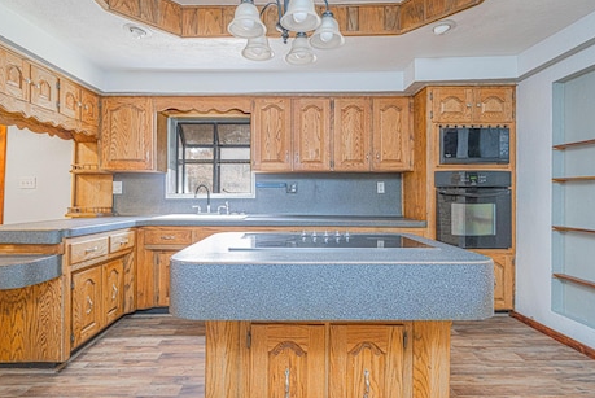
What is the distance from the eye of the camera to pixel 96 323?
2941 mm

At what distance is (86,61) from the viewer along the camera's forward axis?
3.48 meters

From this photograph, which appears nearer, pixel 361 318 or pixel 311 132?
pixel 361 318

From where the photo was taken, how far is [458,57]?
3.43 m

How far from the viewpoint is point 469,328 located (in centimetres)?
333

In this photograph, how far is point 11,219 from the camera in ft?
13.8

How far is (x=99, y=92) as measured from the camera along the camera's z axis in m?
3.80

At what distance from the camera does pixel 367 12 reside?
9.19 feet

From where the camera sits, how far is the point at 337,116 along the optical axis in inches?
151

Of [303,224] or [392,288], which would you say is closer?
[392,288]

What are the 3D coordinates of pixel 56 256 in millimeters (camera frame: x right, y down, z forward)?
(-1471, 346, 2424)

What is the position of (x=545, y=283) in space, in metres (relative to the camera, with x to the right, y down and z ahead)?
(2.00, 0.68, 3.22)

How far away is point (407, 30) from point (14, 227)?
294cm

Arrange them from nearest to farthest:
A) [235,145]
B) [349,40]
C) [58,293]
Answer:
[58,293]
[349,40]
[235,145]

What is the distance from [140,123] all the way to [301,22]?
2734 millimetres

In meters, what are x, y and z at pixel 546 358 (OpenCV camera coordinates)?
(1.68, 1.07, 2.71)

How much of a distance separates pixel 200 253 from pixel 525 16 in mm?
2637

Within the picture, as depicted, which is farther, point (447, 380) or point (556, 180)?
point (556, 180)

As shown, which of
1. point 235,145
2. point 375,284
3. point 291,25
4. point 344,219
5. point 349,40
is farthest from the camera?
point 235,145

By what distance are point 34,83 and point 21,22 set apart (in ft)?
1.40

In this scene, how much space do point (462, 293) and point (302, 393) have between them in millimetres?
752

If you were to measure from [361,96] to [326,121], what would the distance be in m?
0.42

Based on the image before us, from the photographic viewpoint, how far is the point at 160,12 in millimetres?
2711
